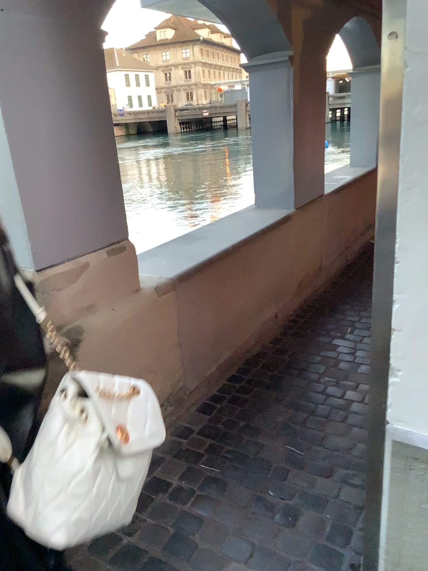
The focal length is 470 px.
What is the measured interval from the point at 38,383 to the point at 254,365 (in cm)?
188

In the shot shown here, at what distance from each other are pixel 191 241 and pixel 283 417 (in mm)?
1054

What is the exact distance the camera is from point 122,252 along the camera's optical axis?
1.88 m

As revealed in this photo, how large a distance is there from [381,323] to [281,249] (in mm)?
2093

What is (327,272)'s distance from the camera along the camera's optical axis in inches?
152

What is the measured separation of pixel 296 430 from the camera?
2096 mm

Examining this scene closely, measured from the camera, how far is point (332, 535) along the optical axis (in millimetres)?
1570

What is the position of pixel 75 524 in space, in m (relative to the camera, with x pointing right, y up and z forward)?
(-0.20, -0.36, 0.69)

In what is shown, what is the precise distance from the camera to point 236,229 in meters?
2.82

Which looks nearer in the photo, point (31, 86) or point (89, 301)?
point (31, 86)

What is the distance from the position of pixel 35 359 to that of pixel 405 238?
0.77 meters

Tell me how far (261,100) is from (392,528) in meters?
2.68

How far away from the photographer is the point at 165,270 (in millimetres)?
2209

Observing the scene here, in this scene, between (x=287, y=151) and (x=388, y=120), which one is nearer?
(x=388, y=120)

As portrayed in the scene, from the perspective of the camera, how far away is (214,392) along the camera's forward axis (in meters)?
2.44

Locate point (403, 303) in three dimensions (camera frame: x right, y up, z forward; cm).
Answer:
(36, -5, 90)

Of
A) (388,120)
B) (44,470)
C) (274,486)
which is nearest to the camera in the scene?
(44,470)

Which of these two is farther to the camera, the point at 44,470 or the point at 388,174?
the point at 388,174

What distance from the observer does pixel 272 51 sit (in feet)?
9.75

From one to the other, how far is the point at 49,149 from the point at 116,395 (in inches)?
40.3

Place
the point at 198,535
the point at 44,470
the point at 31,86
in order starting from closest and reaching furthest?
the point at 44,470 < the point at 31,86 < the point at 198,535

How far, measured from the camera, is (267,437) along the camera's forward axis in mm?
2070

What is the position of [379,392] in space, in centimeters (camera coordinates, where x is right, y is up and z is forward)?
(34, -23, 98)
